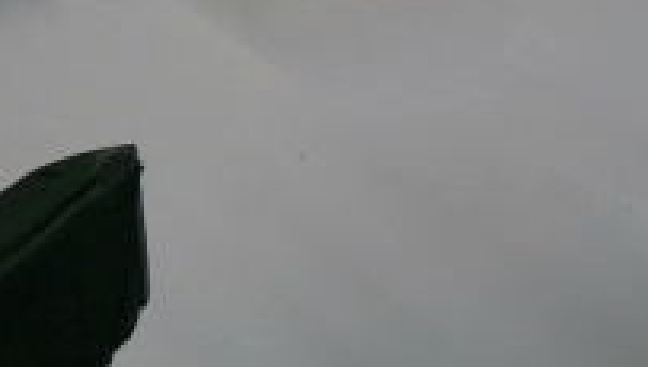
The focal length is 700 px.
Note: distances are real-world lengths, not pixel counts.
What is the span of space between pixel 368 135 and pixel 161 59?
0.094 metres

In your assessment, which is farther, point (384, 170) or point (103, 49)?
point (103, 49)

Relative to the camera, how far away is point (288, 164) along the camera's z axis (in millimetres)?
233

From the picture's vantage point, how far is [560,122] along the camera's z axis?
0.737 ft

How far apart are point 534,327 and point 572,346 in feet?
0.036

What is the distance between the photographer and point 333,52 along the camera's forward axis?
26.4 cm

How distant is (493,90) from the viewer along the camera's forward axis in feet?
0.783

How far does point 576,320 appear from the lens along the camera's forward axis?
0.182 metres

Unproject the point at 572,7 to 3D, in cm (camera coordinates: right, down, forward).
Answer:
(9.8, -6.9, 26.0)

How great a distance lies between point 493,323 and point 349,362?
39 millimetres

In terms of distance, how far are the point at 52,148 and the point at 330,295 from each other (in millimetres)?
119

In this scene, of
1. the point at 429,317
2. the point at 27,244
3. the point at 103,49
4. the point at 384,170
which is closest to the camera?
the point at 27,244

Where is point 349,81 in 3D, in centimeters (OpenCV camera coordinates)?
(1.0, -3.8, 25.3)

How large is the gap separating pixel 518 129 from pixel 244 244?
0.314ft

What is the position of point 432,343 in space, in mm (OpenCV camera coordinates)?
(29, 42, 186)

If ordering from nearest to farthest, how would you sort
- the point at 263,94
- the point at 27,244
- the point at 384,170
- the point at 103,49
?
1. the point at 27,244
2. the point at 384,170
3. the point at 263,94
4. the point at 103,49

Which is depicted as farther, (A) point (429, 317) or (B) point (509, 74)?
(B) point (509, 74)

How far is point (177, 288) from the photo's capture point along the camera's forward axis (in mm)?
212

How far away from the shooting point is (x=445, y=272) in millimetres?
198

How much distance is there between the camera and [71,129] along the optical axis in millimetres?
260

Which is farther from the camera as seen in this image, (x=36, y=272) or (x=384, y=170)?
(x=384, y=170)

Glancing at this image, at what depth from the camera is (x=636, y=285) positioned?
0.606 feet

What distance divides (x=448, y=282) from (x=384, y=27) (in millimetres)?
116
